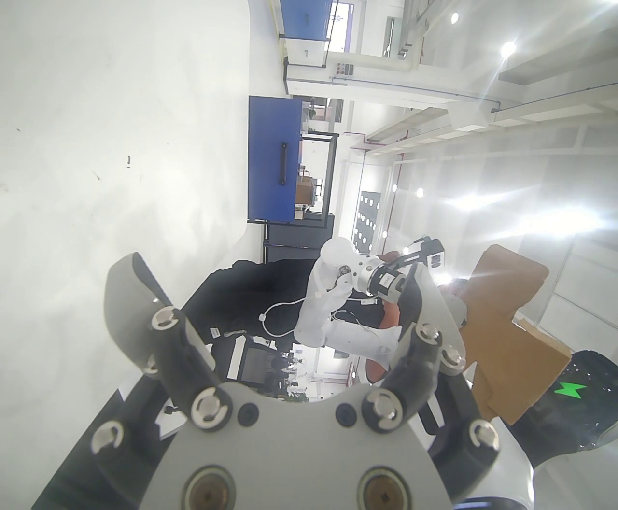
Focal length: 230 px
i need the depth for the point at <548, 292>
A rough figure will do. Depth: 382 centimeters.
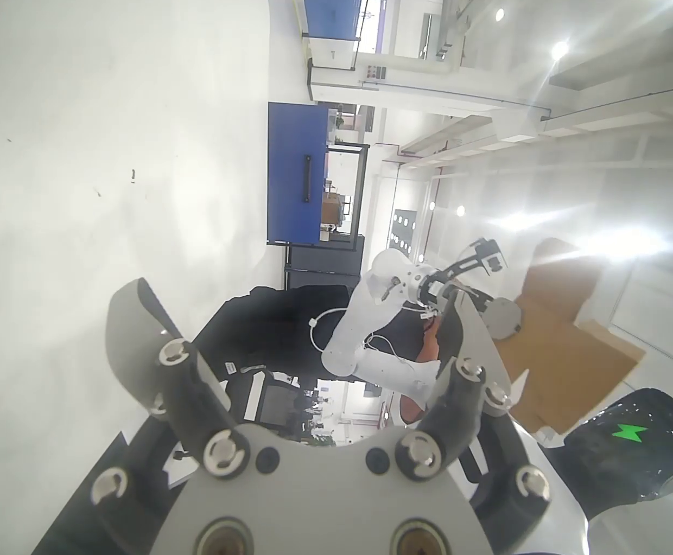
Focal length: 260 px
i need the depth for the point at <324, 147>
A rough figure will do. Depth: 77 centimeters.
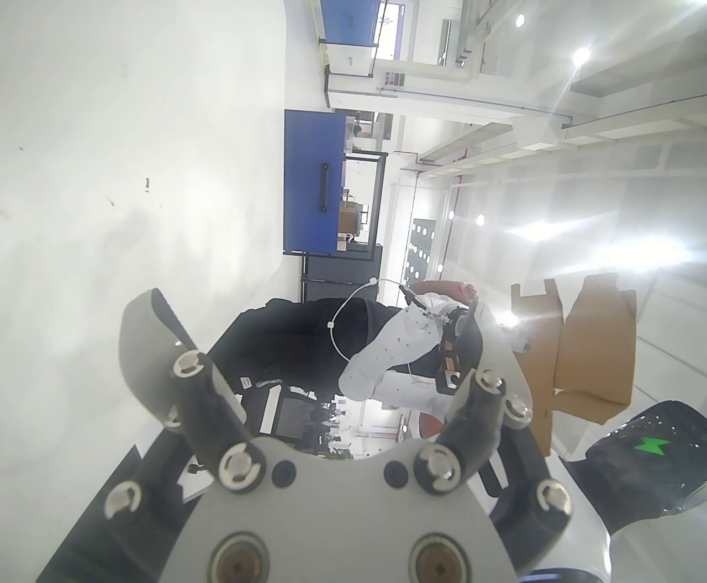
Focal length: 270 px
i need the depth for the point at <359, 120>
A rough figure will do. Depth: 639 centimeters.
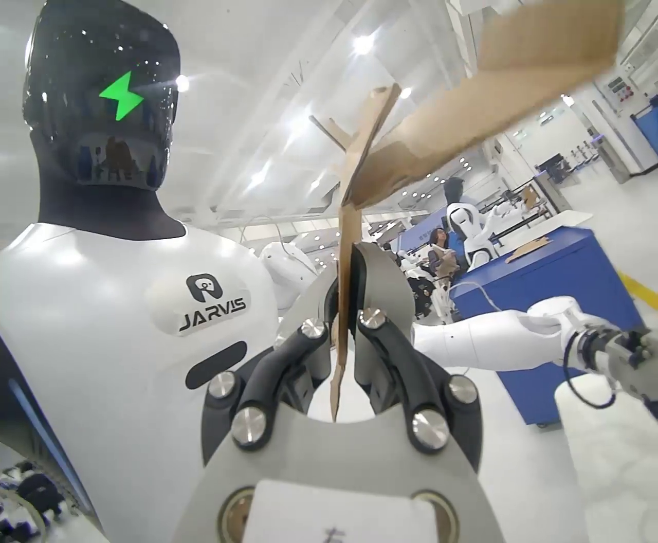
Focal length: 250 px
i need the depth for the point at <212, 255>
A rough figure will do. Depth: 28 centimeters.
